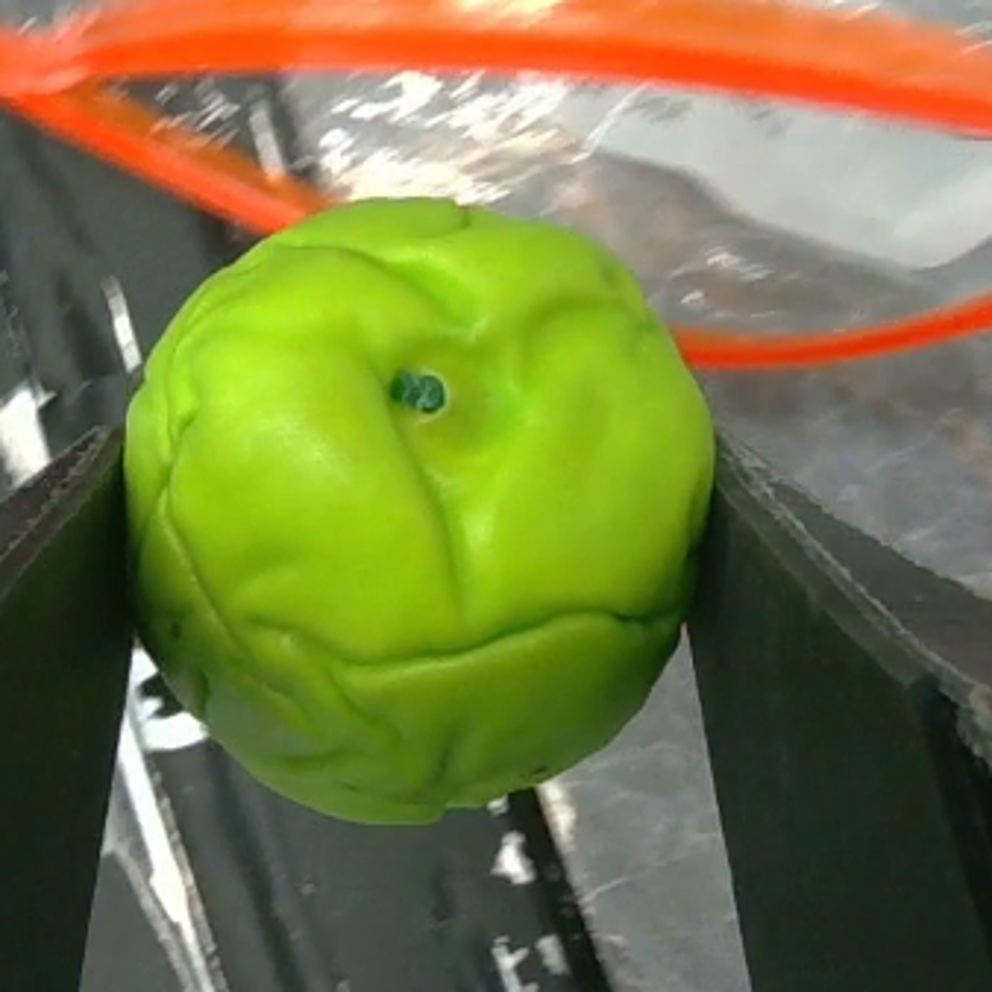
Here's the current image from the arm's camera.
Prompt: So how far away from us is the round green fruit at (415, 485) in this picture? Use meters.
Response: 0.114 m

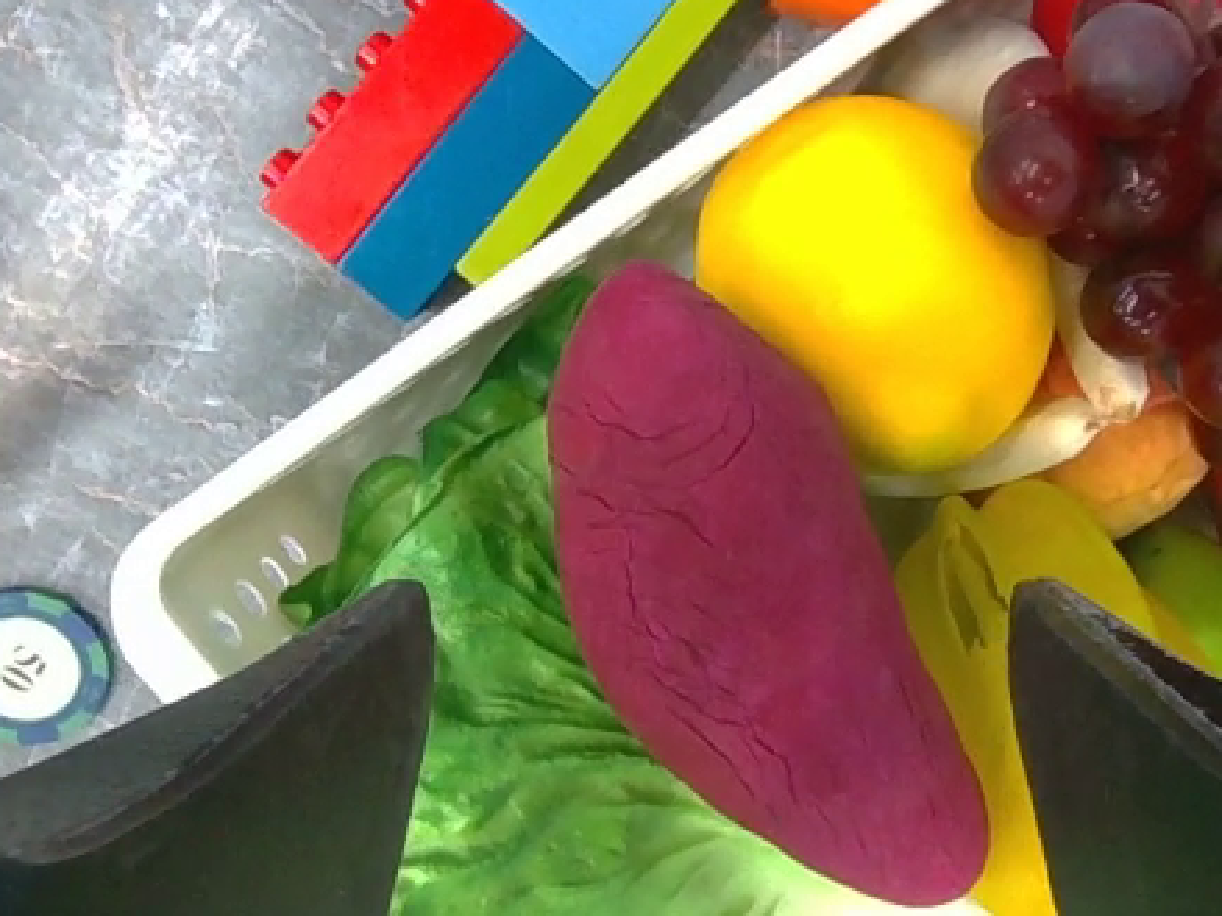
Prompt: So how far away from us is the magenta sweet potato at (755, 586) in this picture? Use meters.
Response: 0.175 m

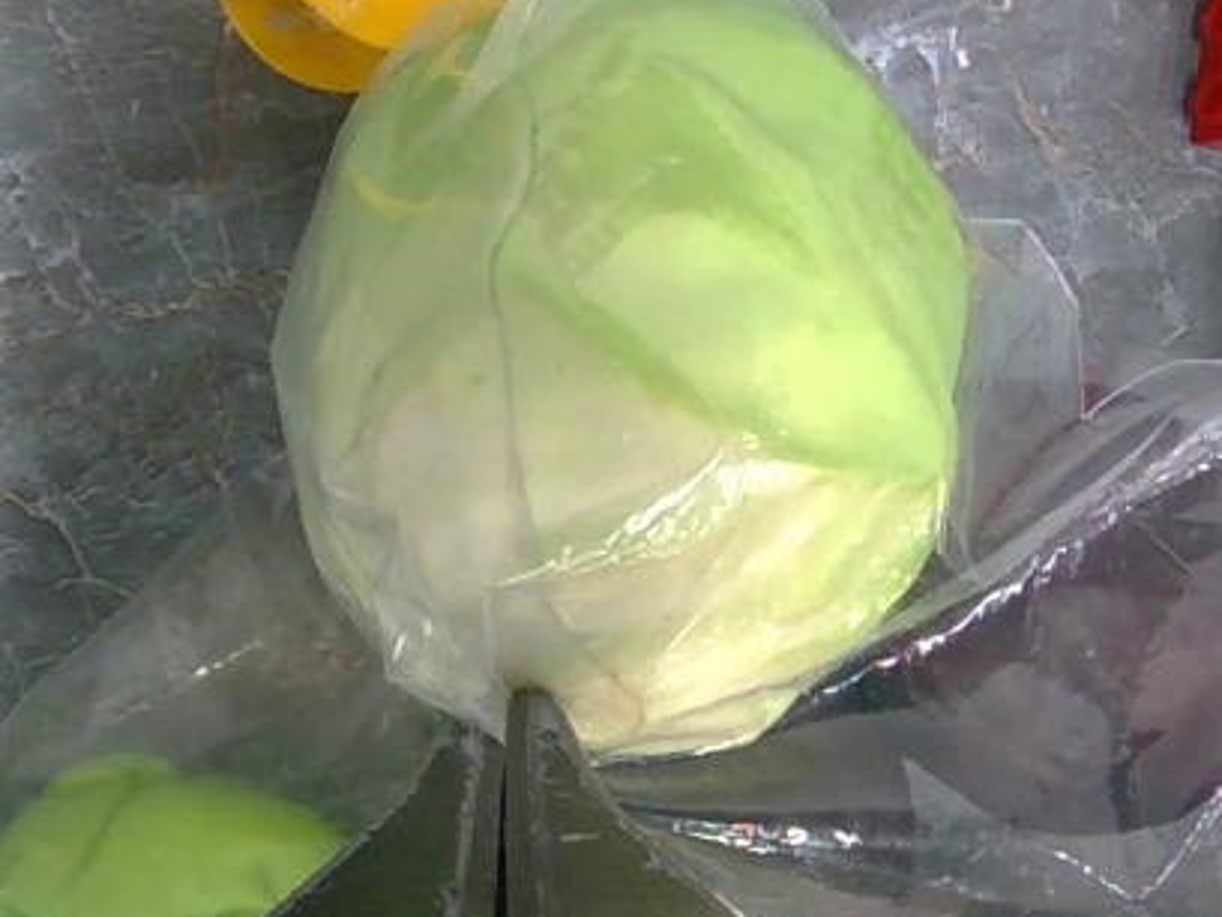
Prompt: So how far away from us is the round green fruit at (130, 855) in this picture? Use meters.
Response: 0.174 m

